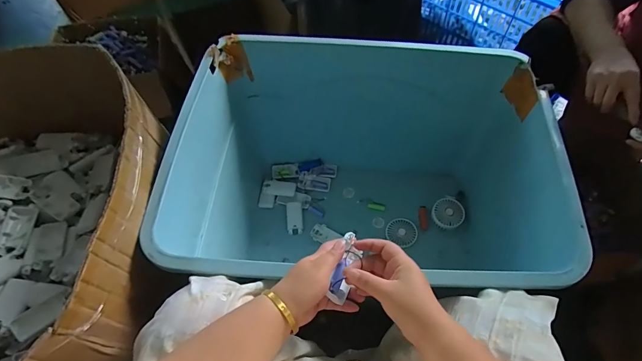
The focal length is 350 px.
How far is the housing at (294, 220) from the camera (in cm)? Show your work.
Opposite edges: (293, 201), (295, 234)
Actual span ≈ 9.6 cm
Span in pixels = √((295 - 293)² + (234 - 201)²) = 33 px
Distance from the camera = focal length × actual span / span in pixels = 350 × 9.6 / 33 = 101.8 cm
